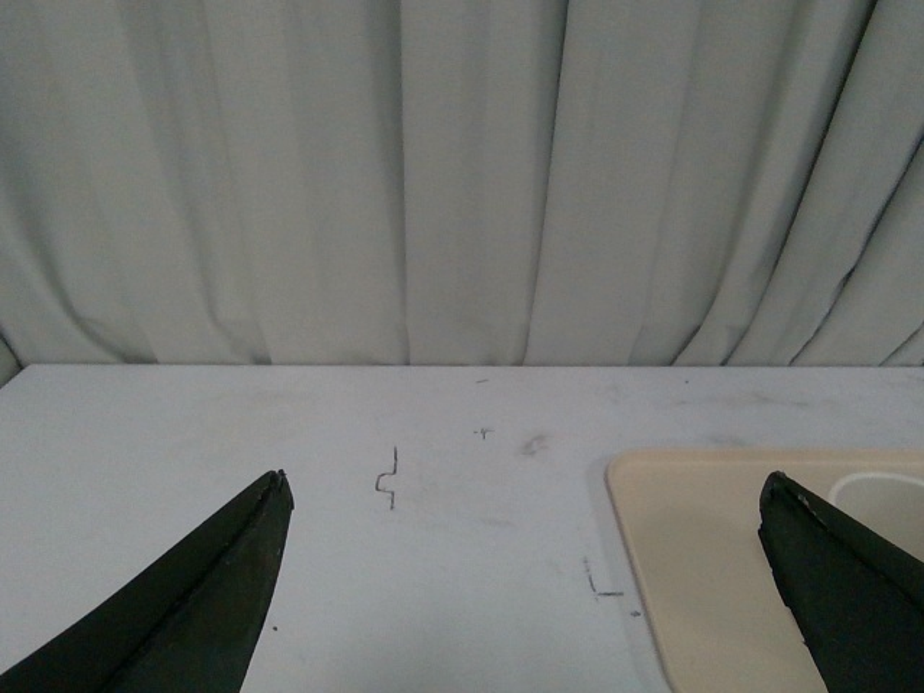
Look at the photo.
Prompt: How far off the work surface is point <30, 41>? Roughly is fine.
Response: about 12 inches

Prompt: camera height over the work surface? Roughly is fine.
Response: about 13 inches

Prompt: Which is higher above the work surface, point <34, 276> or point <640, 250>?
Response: point <640, 250>

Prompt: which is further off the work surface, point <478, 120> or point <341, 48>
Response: point <341, 48>

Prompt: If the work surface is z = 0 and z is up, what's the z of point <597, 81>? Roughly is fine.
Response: about 11 inches

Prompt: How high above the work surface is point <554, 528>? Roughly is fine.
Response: about 0 inches

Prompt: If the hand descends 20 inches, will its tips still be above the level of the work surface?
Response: no

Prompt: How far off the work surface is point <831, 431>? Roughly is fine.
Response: about 0 inches

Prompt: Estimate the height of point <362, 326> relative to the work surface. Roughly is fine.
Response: about 2 inches

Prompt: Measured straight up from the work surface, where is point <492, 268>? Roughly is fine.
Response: about 5 inches

